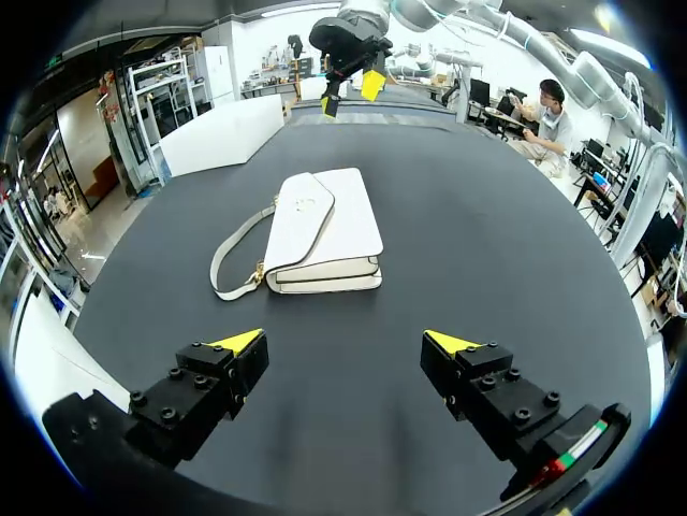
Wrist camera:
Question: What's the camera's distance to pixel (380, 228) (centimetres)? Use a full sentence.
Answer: The depth of pixel (380, 228) is 35.7 cm.

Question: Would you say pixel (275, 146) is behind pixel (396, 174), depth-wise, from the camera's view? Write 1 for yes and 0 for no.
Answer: 1

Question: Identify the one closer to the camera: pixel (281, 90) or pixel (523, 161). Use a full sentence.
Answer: In the comparison between pixel (281, 90) and pixel (523, 161), the closer to the camera is pixel (523, 161).

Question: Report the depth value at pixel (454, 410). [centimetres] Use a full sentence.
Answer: The range from the camera to pixel (454, 410) is 7.0 cm.

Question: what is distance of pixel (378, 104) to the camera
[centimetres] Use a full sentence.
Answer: The estimated depth of pixel (378, 104) from the camera is 113.2 cm.

